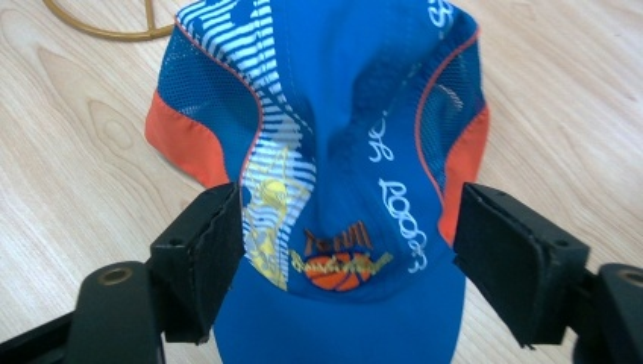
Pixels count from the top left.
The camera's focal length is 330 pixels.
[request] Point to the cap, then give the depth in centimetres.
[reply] (341, 114), 11.6 centimeters
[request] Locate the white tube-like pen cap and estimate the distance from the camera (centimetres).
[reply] I don't see any white tube-like pen cap in this image.
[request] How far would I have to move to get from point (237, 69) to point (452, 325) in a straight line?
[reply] Around 18.2 centimeters
